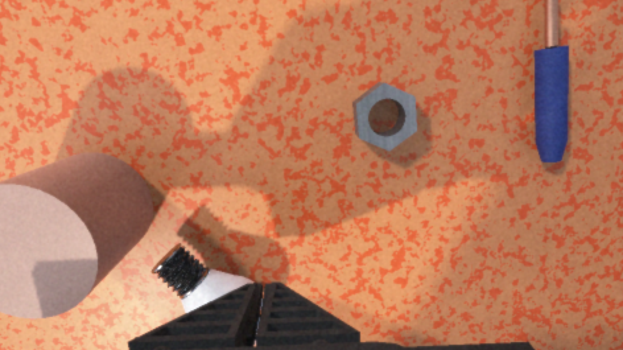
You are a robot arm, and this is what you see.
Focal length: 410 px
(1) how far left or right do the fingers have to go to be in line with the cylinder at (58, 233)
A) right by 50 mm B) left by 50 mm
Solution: B)
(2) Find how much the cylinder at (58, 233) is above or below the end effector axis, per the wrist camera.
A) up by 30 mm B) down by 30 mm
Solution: A)
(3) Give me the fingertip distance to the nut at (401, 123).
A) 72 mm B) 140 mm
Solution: A)
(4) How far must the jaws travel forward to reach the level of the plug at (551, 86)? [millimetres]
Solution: 12 mm
